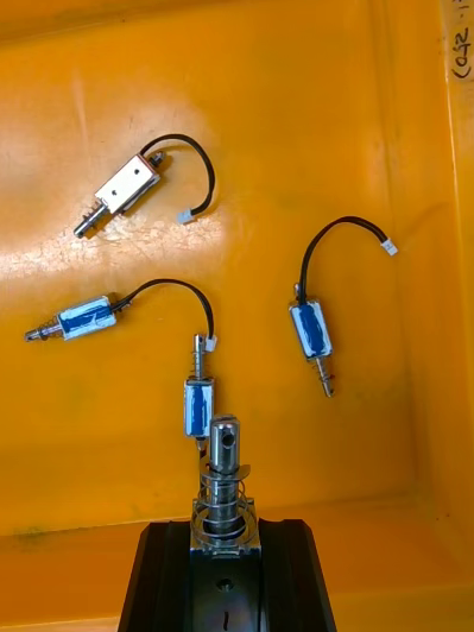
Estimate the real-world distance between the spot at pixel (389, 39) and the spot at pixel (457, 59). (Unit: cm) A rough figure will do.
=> 6
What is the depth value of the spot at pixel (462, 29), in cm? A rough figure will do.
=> 16
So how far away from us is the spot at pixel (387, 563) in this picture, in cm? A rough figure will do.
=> 21
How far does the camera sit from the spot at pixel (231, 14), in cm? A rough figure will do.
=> 23
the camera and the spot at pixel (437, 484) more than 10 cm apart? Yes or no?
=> yes
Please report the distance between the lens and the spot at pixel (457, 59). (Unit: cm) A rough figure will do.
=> 17
